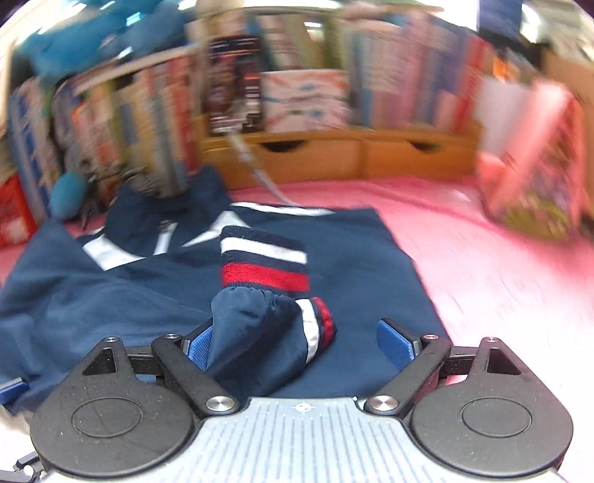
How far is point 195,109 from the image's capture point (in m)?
0.343

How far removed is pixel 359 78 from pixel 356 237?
0.937 feet

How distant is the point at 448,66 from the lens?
352mm

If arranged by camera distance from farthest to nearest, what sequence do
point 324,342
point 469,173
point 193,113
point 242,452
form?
point 469,173 → point 193,113 → point 324,342 → point 242,452

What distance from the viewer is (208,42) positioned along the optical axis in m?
0.310

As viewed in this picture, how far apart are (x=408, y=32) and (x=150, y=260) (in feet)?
1.571

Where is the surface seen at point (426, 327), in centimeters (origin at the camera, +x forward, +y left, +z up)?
(17.7, -8.6, -5.0)

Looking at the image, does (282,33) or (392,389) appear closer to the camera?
(392,389)

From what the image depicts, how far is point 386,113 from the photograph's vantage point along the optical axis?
38.7 cm

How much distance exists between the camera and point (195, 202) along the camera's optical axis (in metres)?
0.304

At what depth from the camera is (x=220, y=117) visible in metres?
0.367

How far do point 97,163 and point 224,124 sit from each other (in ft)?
0.764

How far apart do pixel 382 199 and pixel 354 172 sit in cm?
7.5

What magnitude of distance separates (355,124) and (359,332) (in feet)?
1.094

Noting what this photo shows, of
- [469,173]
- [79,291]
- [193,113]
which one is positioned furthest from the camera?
[469,173]

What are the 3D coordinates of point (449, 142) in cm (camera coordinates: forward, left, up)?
(39.7, -24.8, 19.4)

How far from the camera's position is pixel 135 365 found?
7.5 cm

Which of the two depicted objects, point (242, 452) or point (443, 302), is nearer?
point (242, 452)

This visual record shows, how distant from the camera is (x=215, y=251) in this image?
0.249m

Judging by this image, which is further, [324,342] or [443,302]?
[443,302]

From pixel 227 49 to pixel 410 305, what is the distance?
1.365 ft

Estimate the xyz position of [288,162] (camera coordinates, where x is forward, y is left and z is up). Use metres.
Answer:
(0.393, 0.023, 0.137)

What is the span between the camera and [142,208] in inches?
11.89
